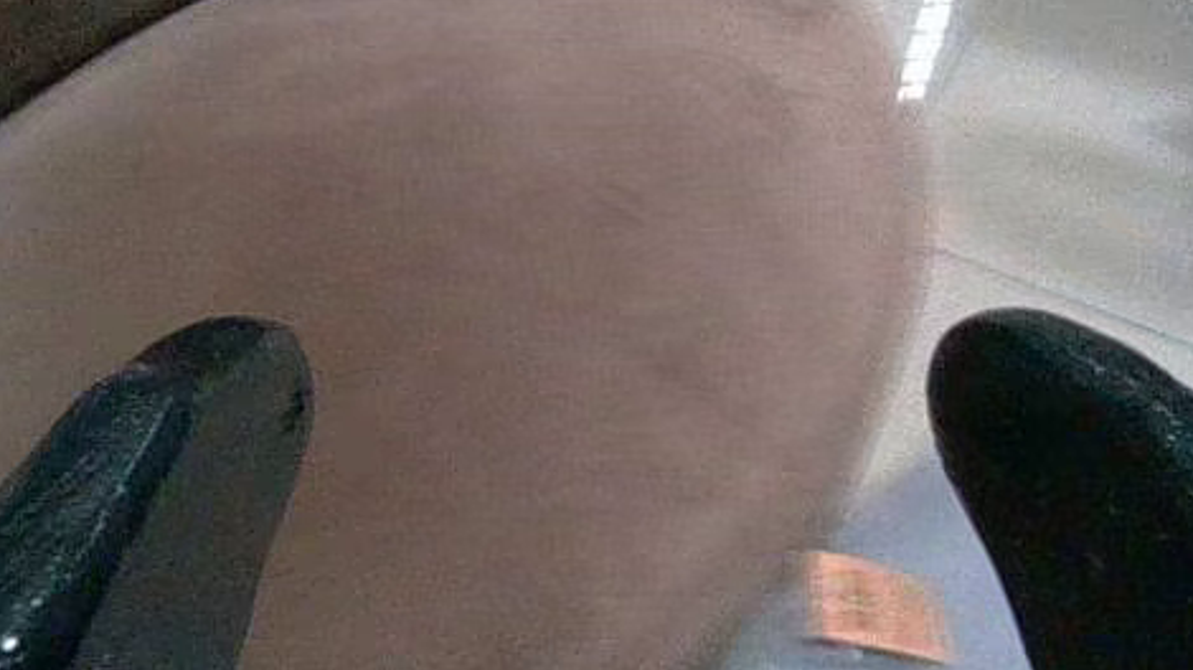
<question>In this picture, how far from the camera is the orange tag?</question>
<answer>40.9 centimetres</answer>
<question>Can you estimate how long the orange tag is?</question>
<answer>5.9 centimetres</answer>
